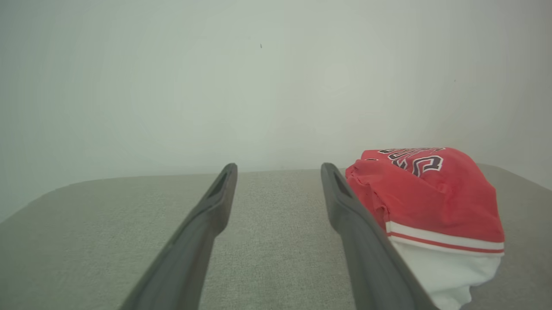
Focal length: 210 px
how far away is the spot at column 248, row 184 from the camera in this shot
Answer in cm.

Maybe 37.8 centimetres.

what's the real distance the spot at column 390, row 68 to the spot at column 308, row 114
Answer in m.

They're about 0.245 metres apart.

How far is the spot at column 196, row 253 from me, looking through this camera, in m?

0.064 metres or so.

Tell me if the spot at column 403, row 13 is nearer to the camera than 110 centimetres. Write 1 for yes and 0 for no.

1

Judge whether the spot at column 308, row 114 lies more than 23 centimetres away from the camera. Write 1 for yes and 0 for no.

1

